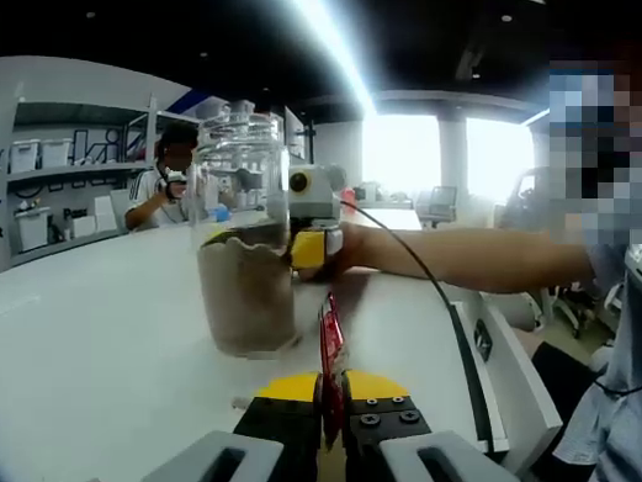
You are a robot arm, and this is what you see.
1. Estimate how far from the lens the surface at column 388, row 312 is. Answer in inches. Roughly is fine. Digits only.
9
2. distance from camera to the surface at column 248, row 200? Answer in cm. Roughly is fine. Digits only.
16
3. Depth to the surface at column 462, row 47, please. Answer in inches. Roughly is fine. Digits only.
89
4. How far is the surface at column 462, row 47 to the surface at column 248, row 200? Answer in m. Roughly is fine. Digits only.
3.70
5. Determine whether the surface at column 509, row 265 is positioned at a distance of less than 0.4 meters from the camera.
yes
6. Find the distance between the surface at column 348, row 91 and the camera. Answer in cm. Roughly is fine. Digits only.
407
